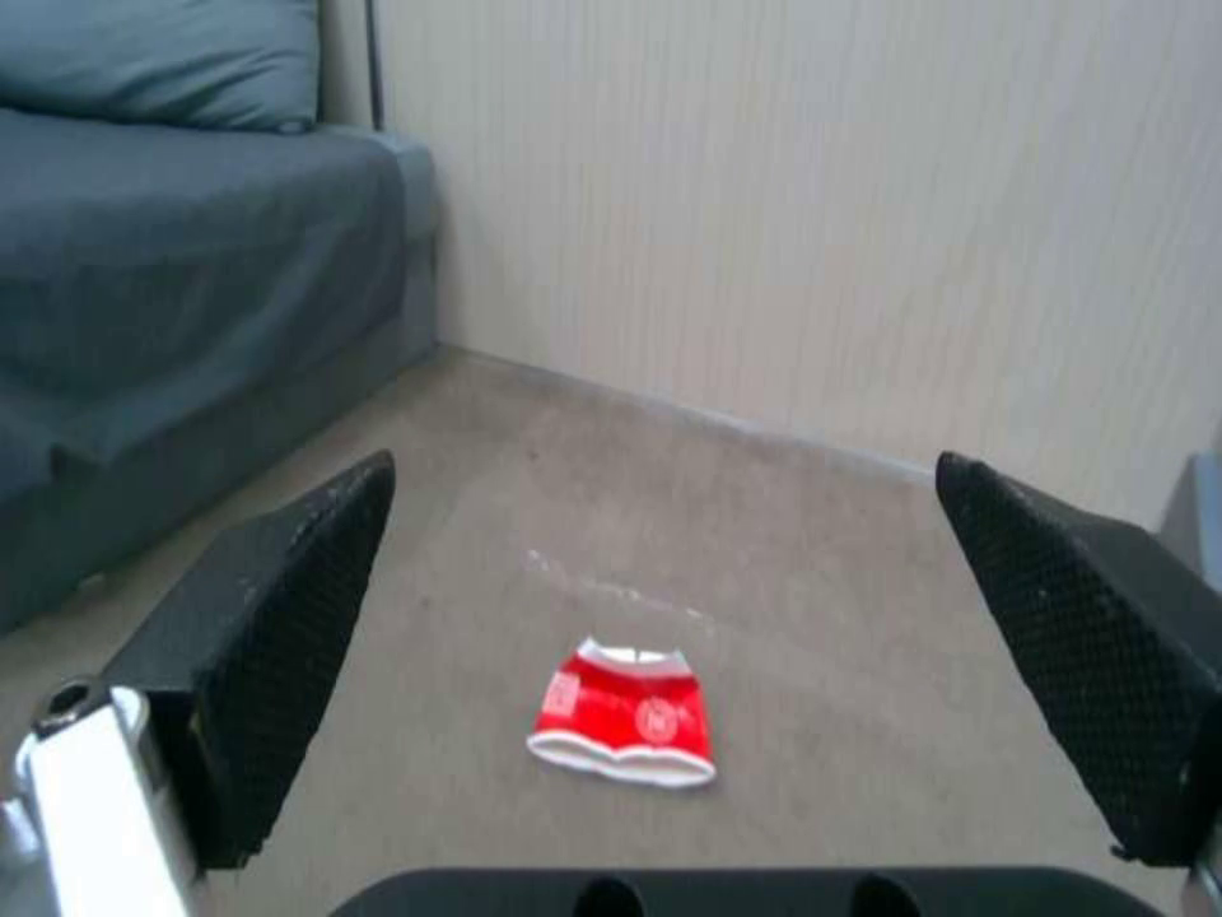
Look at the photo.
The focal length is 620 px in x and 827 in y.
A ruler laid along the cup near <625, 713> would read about 15.7 cm.
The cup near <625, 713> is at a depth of 58.5 cm.
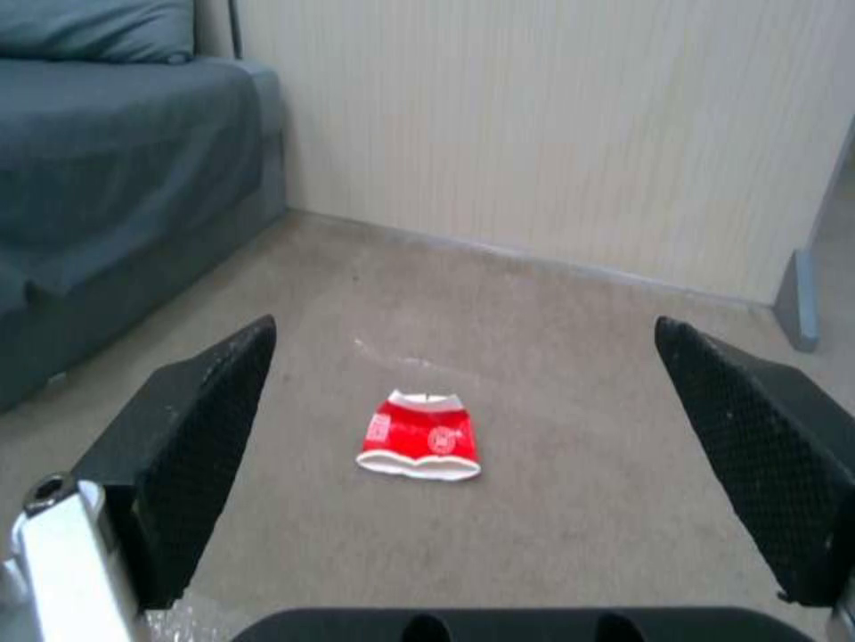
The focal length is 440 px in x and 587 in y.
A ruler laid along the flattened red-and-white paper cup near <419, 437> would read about 15.6 cm.
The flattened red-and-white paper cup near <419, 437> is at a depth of 62.3 cm.
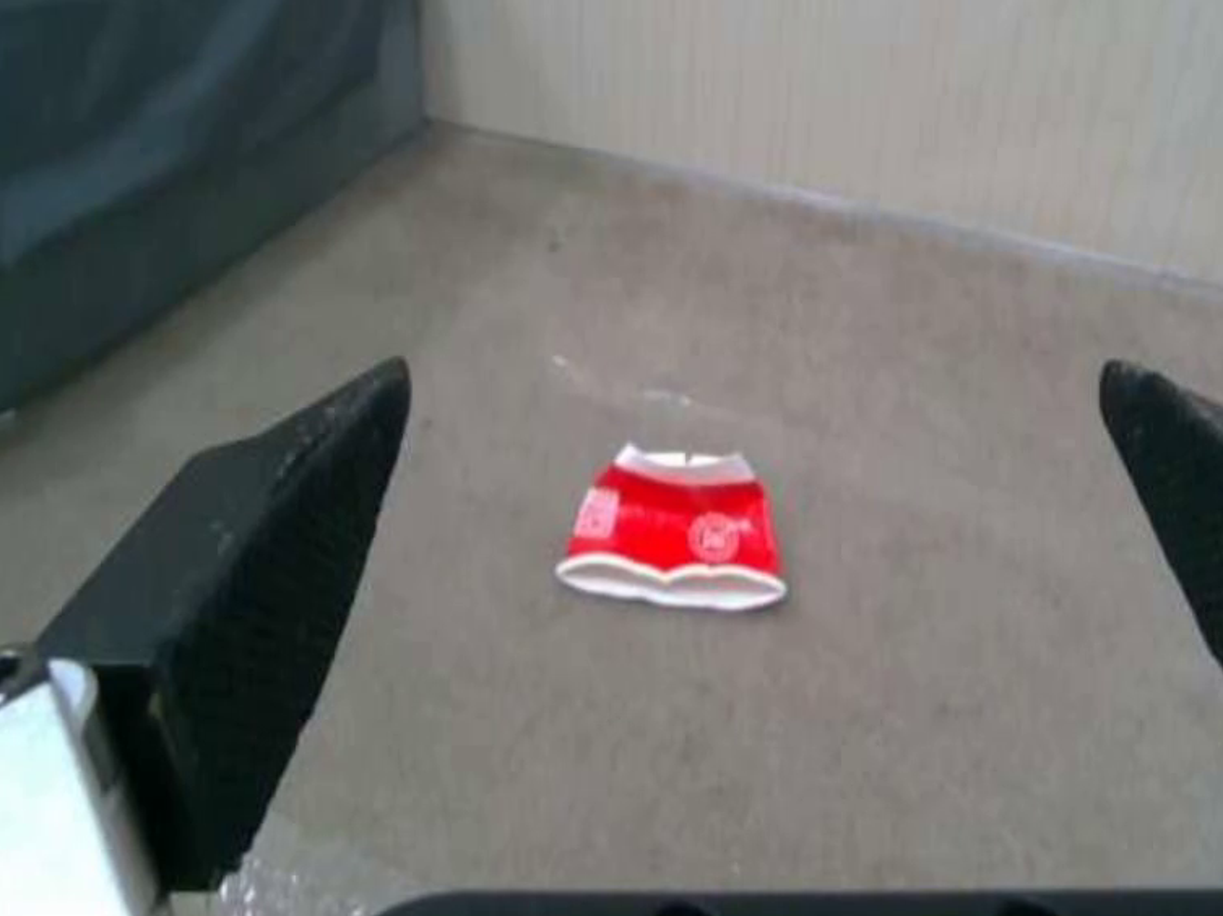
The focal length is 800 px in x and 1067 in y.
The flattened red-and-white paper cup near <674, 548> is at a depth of 60.3 cm.
